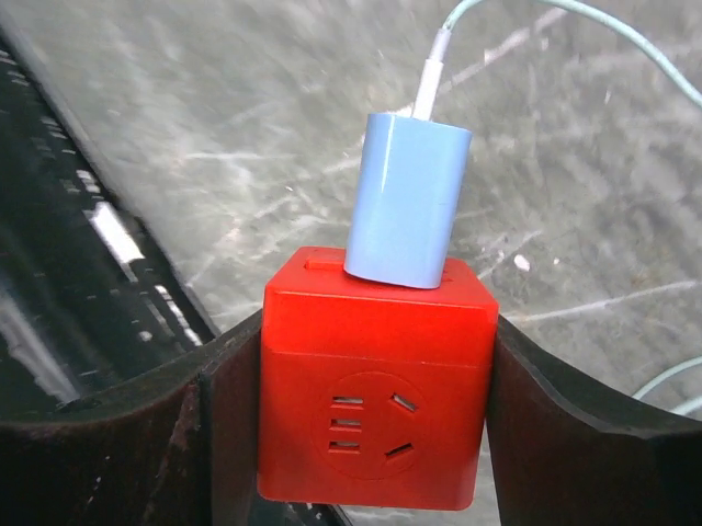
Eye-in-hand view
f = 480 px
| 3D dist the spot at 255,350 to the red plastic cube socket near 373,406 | 1.3 inches. |
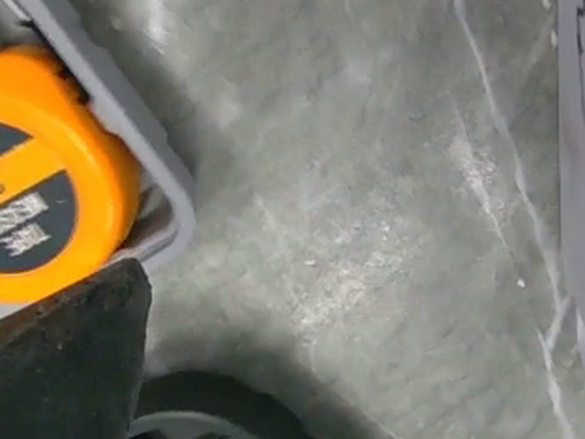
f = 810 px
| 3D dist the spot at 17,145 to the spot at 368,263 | 4.0 inches. |
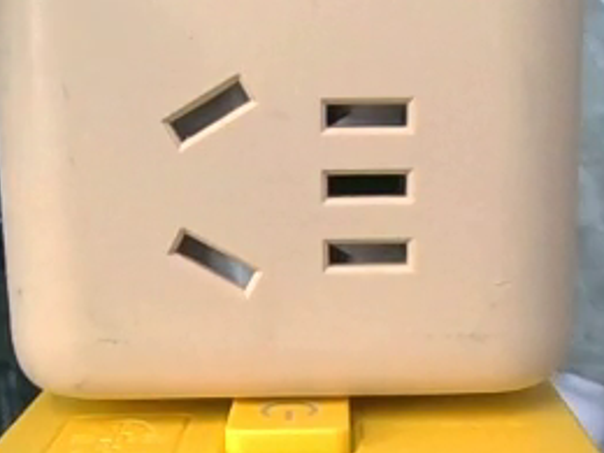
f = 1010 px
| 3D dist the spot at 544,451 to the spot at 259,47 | 1.8 inches. |
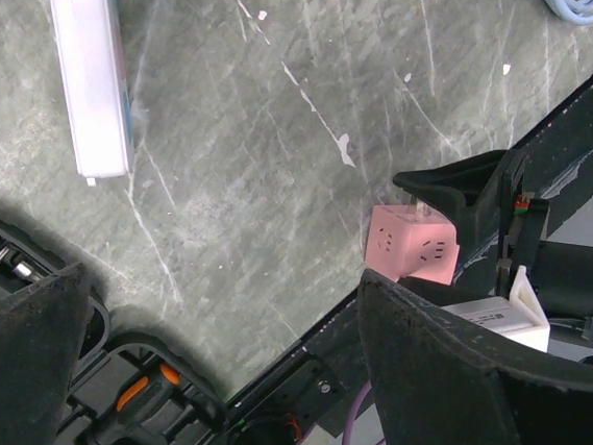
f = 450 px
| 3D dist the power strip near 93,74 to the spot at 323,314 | 12.2 inches. |
